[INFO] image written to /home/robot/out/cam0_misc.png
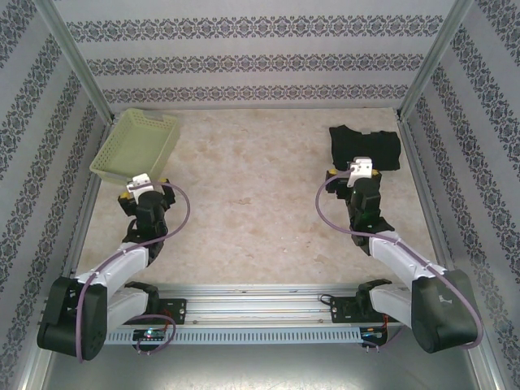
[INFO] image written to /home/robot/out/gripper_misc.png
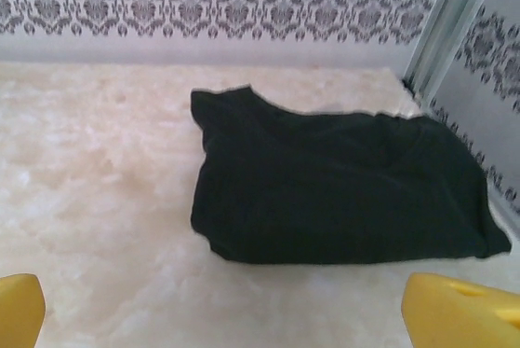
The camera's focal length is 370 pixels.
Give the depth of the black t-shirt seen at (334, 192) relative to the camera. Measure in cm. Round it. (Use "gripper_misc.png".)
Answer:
Roughly 27 centimeters.
